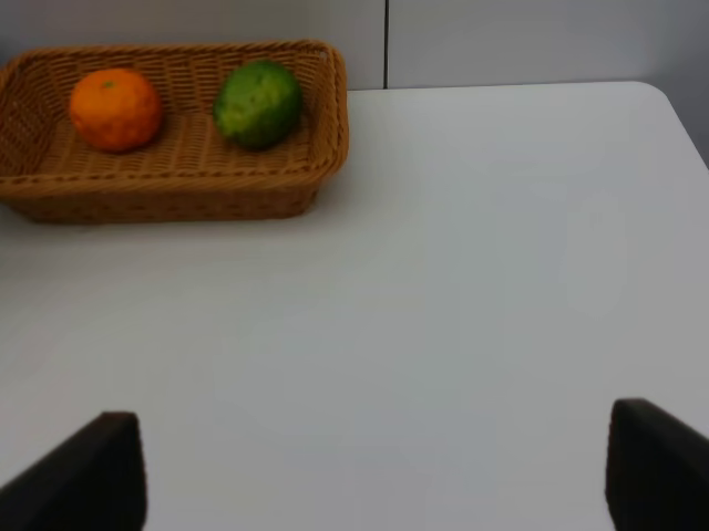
- Report the distance the tan basket at <191, 176> lies ahead of the fingertips along the gripper's heading. Measure in inches. Leave out the unit.
= 15.0
- Would the gripper have to move left or right to meet the tan basket at <191, 176>?
= left
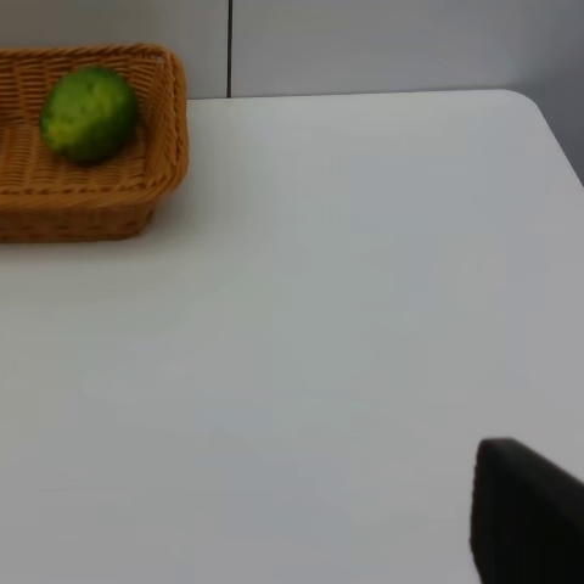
- Report the distance the tan basket at <15, 194> lies ahead of the fingertips along the gripper's heading. Measure in inches. Leave out the unit.
= 15.1
- Would the gripper have to move left or right to meet the tan basket at <15, 194>?
= left
